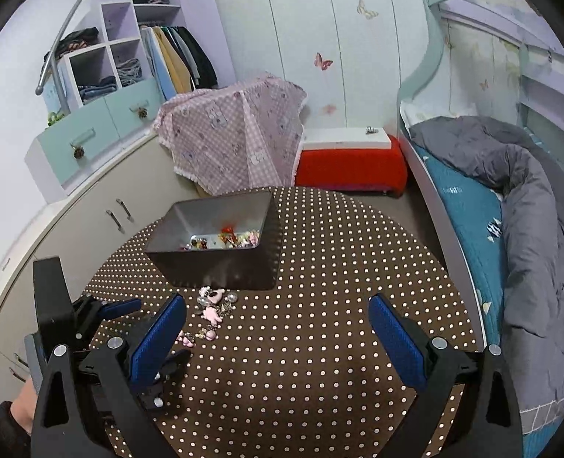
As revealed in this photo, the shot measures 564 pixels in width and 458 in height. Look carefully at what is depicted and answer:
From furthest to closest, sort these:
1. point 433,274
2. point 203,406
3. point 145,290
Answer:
point 145,290 → point 433,274 → point 203,406

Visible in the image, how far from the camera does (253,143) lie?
882 millimetres

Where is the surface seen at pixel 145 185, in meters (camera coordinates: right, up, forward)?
(-0.608, 0.196, 0.877)

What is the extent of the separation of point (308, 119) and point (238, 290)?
4.989 ft

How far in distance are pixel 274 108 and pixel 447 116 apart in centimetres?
111.3

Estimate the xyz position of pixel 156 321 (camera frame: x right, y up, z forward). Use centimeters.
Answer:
(-5.2, -3.9, 8.0)

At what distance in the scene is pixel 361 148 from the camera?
4.096ft

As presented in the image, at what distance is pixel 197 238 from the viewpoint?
12.61 inches

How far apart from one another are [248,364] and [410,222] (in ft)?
4.296

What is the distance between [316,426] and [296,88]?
148.7cm

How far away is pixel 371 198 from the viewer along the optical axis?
56.34 inches

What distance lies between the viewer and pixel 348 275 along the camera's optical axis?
0.775 ft

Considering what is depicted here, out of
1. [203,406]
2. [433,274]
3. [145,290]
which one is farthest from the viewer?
[145,290]

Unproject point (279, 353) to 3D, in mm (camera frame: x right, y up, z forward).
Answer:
(-1, -113, 186)

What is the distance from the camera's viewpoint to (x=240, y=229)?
0.312 m

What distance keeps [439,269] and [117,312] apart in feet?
1.212

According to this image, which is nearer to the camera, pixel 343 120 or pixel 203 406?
pixel 203 406

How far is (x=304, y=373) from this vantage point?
167 millimetres

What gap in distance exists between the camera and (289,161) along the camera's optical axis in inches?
50.34

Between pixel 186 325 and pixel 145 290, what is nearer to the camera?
pixel 186 325

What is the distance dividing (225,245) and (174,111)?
3.113ft

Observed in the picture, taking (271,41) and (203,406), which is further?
(271,41)

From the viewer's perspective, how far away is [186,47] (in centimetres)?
97.8
